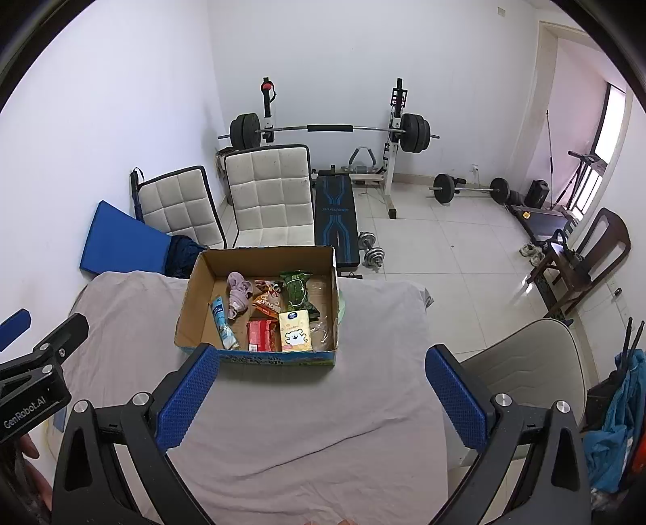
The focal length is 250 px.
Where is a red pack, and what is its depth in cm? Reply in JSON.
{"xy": [261, 335], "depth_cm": 51.7}
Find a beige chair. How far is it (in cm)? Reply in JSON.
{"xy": [525, 364], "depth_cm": 47.9}
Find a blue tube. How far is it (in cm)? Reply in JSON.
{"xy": [223, 322], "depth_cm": 53.7}
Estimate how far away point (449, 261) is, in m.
1.60
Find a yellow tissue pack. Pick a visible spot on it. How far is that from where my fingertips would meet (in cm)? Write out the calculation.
Where the fingertips would meet: pixel (323, 341), depth ≈ 12.9 cm
Yellow tissue pack: pixel (296, 330), depth ≈ 49.9 cm
Forward = object depth - fingertip depth = 49.9 - 12.9 = 37.0 cm
Right of the fingertips ≈ -5.3 cm
Down from the fingertips ≈ 8.2 cm
Distance = √(forward² + right² + down²) = √(37.0² + (-5.3)² + 8.2²) = 38.3 cm
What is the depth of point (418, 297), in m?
0.60
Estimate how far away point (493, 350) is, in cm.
60.5
